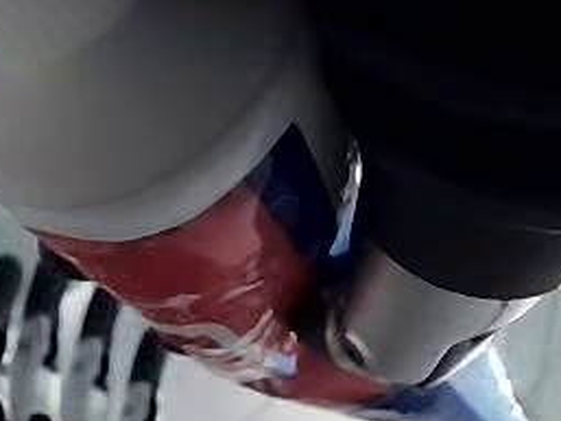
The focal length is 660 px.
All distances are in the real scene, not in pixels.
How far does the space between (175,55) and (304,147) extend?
1.9cm

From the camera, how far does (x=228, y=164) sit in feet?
0.220

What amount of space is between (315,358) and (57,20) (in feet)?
0.255

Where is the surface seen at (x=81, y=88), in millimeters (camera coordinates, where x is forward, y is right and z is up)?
(66, -20, 12)

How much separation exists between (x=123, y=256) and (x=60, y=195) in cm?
1.2

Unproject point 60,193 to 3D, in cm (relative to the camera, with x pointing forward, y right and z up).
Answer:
(6.6, -2.3, 0.2)

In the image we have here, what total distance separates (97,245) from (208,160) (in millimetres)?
17

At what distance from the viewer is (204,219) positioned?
0.073 metres

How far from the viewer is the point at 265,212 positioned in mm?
79

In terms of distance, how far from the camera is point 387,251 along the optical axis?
0.086m

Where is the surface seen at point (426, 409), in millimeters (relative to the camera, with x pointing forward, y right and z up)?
(148, 31, -43)

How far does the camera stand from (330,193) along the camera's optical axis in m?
0.087

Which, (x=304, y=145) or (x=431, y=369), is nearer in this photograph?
(x=304, y=145)

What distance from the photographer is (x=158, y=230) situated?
0.071 meters

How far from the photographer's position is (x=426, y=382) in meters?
0.106

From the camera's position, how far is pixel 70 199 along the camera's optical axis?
6.6 centimetres

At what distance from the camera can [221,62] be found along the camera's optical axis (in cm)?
6.6

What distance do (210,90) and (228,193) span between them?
11mm

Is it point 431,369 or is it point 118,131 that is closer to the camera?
point 118,131
